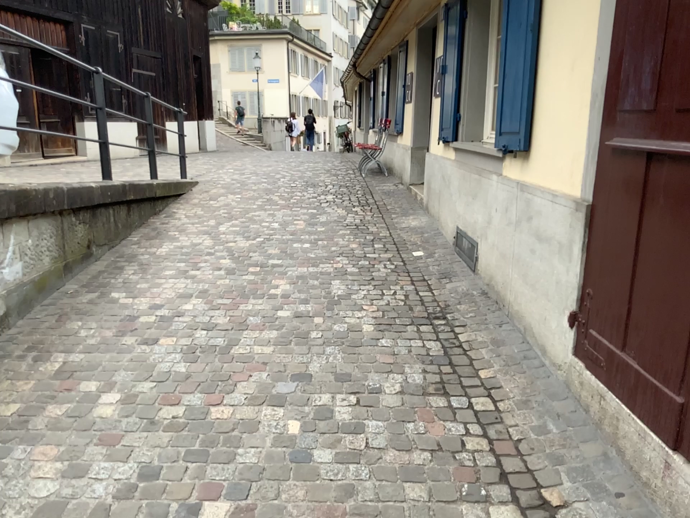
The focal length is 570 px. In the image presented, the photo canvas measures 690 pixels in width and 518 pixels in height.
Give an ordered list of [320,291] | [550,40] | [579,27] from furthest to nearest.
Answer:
1. [320,291]
2. [550,40]
3. [579,27]

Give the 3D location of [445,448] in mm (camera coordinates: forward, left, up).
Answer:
(2342, -437, -780)

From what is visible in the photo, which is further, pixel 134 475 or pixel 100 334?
pixel 100 334

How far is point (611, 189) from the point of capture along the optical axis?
2.15 meters

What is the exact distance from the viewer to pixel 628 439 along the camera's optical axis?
6.68 ft

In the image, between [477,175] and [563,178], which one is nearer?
[563,178]

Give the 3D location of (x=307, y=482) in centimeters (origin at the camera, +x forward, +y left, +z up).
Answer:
(212, 12, -84)

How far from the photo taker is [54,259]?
3994mm

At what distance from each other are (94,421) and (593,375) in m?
2.13

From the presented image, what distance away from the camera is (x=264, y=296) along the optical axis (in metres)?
4.00

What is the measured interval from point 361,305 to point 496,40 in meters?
1.87

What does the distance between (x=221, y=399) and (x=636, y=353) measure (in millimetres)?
1780

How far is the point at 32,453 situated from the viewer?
7.41 feet

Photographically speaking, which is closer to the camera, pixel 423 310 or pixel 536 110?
pixel 536 110

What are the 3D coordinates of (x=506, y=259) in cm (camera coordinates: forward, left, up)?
(335, -99, 0)

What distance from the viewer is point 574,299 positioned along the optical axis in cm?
247

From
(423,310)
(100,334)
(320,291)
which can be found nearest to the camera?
(100,334)

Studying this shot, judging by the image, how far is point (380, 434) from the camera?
242 cm

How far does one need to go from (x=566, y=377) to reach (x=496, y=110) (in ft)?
5.42

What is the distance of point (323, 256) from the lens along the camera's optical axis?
16.4 feet

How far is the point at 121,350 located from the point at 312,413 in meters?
1.24

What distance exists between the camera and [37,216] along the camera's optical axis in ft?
12.6

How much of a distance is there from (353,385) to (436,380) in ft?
1.41
